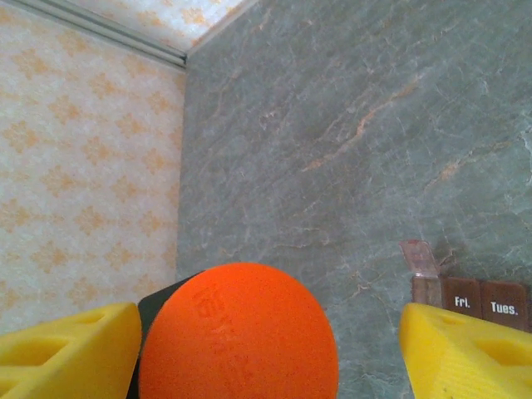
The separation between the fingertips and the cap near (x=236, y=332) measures 13 mm.
